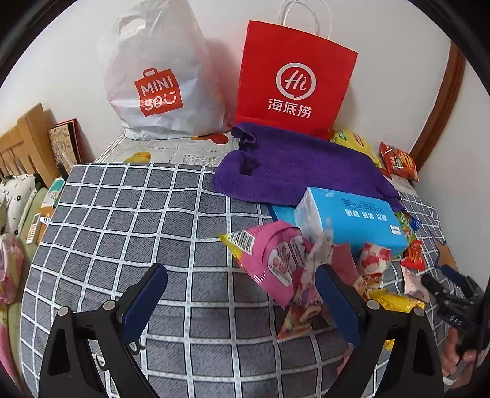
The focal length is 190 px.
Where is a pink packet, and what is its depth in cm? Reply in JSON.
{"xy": [273, 252], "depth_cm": 14.7}
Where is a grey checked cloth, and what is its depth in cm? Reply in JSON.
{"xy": [119, 219], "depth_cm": 21.4}
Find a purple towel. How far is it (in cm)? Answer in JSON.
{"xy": [274, 165], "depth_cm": 33.7}
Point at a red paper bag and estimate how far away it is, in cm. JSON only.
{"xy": [295, 75], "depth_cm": 29.2}
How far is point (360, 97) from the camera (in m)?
0.384
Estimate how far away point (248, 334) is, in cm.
15.0
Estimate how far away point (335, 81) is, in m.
0.284
